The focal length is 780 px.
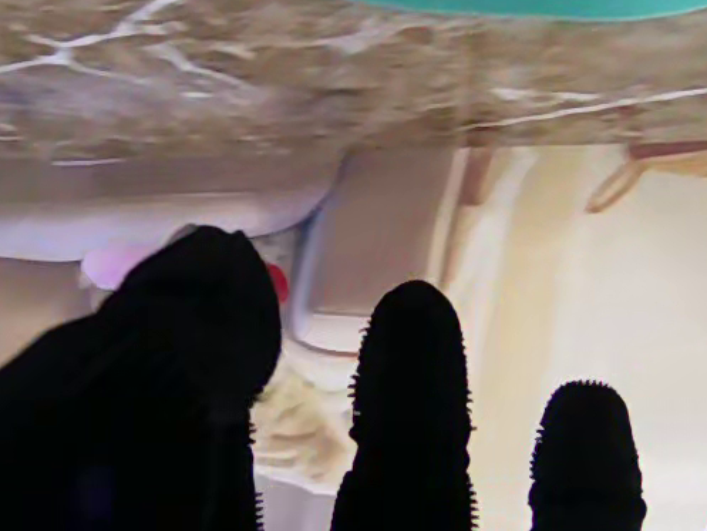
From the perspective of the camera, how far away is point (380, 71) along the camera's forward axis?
0.36 m

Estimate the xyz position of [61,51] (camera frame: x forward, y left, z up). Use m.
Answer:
(0.376, 0.138, 0.100)

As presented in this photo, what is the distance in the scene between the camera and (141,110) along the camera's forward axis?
0.47 meters

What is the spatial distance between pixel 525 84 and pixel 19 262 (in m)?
0.48

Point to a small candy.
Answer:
(275, 282)

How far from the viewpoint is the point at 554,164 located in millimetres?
394

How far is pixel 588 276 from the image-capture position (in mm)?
367

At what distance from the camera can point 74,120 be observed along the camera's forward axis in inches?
19.87

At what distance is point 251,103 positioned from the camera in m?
0.43

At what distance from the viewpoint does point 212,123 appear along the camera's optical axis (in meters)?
0.48

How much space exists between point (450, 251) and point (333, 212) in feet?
0.25

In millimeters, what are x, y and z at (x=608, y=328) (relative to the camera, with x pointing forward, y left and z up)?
(355, -116, -29)

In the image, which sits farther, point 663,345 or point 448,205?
point 448,205

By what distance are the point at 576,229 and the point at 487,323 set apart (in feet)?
0.20

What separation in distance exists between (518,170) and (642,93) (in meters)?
0.08

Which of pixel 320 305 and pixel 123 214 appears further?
pixel 123 214

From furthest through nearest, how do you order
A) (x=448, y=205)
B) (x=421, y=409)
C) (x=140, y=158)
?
(x=140, y=158), (x=448, y=205), (x=421, y=409)

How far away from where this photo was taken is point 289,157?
483 millimetres
